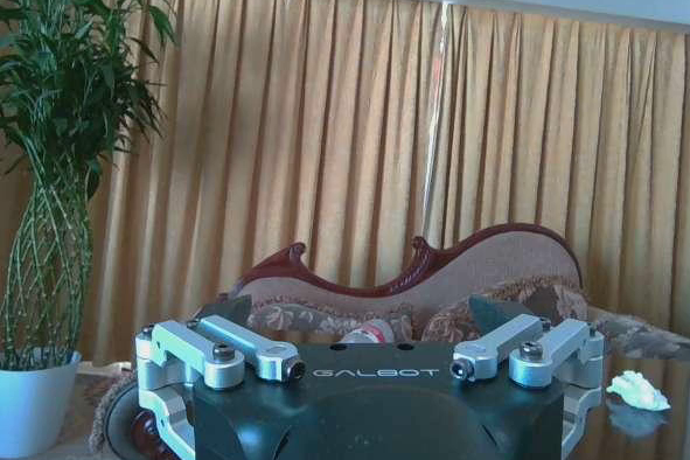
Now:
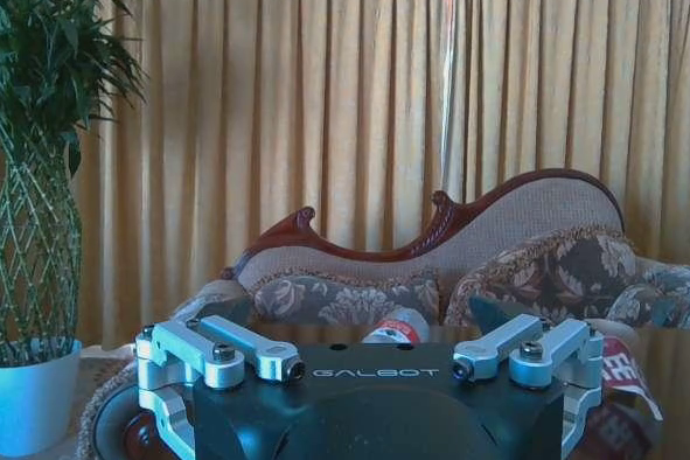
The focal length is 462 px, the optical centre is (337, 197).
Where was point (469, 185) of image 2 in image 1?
[448, 233]
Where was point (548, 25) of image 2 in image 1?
[524, 95]
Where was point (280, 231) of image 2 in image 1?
[273, 263]
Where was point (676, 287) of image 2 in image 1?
[618, 334]
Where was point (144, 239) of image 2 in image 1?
[144, 263]
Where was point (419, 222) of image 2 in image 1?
[400, 263]
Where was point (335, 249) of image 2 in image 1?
[322, 282]
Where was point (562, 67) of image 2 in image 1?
[535, 133]
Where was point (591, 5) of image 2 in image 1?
[562, 81]
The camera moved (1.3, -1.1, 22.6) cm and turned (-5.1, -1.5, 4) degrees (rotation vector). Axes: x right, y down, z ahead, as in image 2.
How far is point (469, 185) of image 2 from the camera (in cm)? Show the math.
Same point in image 1: (448, 233)
Lens distortion: small
Corrected for the turn = (448, 233) rotated by (5.1, 1.5, -4) degrees = (461, 184)
Parallax in x = 461 - 469 = -8 px, too small to triangulate
Estimated depth: about 250.0 cm
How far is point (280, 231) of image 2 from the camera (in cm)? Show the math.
Same point in image 1: (273, 263)
Lens distortion: small
Corrected for the turn = (273, 263) rotated by (5.1, 1.5, -4) degrees = (289, 225)
Parallax in x = 289 - 280 = 9 px, too small to triangulate
Estimated depth: about 191.4 cm
